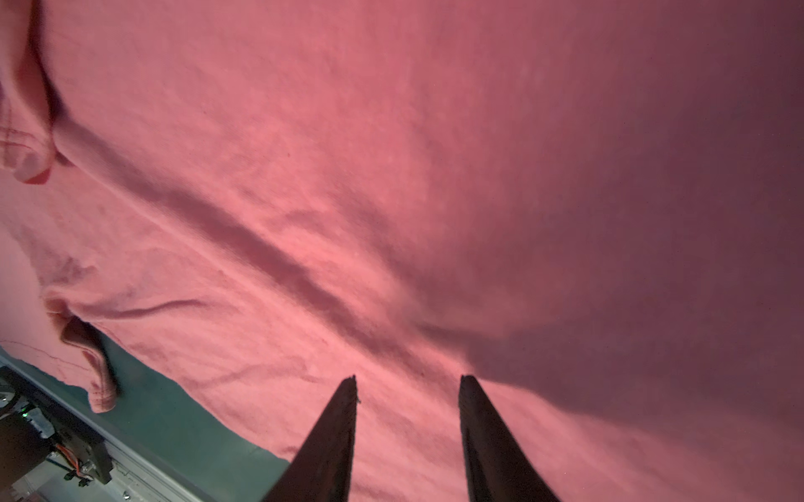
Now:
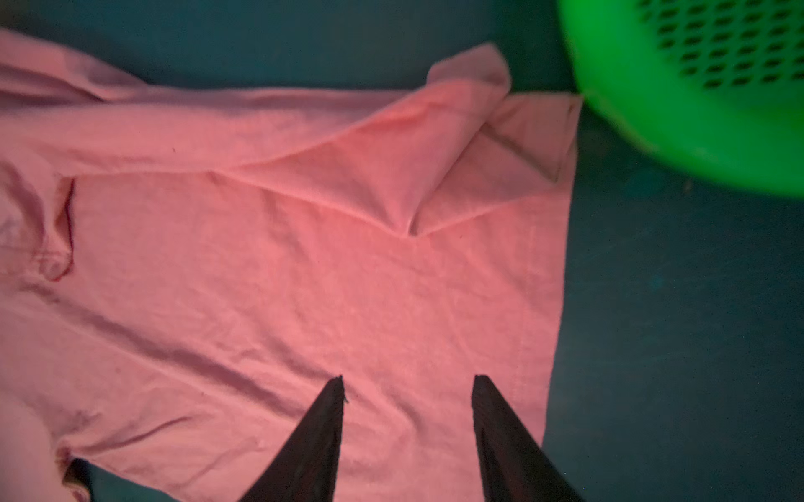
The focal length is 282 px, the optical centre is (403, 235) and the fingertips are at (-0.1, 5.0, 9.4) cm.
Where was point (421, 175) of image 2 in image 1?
out of view
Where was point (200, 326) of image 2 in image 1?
[211, 149]
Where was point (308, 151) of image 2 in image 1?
out of view
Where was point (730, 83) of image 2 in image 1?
out of view
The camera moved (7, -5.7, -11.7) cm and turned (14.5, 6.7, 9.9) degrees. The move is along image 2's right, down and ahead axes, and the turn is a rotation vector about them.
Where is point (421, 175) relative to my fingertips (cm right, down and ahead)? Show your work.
In image 1: out of view, so can't triangulate
Estimated depth ≈ 16.7 cm
Right of the camera ≈ 1.0 cm
Down from the camera ≈ -3.3 cm
From the fingertips = (right, down, depth) - fingertips = (1.0, -3.3, 16.7) - (-0.1, 5.0, 9.4) = (1.1, -8.3, 7.3) cm
If I closed now, would that point be between the fingertips? no
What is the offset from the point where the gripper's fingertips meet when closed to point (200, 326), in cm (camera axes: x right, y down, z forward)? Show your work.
In image 1: (211, 149)
Lens distortion: small, but non-square pixels can throw off triangulation
Estimated depth ≈ 22.4 cm
Right of the camera ≈ -16.2 cm
Down from the camera ≈ 6.8 cm
From the fingertips = (right, down, depth) - fingertips = (-16.2, 6.8, 22.4) - (-0.1, 5.0, 9.4) = (-16.1, 1.8, 13.0) cm
If I closed now, would that point be between the fingertips? no
